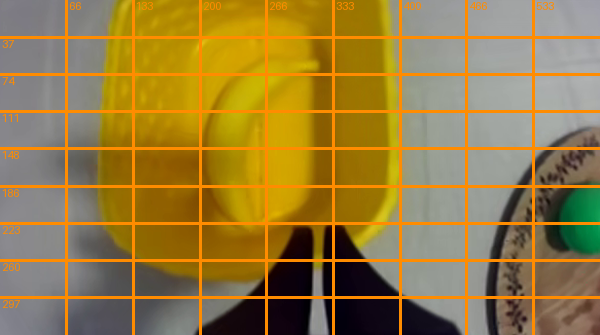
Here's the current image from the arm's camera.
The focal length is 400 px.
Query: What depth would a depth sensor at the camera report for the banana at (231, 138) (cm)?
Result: 31.4
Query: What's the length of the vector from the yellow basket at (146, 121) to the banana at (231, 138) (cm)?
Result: 6.9
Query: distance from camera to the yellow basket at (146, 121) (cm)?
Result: 28.3
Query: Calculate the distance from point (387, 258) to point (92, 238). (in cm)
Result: 26.7
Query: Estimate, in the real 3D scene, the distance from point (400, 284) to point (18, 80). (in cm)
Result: 42.8
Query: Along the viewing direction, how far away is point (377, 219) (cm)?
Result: 22.3
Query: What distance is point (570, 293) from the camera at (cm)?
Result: 33.3
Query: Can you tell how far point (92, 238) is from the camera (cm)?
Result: 32.4
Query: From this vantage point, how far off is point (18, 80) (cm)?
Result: 33.0
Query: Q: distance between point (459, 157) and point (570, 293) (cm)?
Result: 20.0
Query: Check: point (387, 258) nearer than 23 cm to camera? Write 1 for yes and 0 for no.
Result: 0
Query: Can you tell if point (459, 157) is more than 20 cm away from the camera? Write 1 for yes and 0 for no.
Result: 1
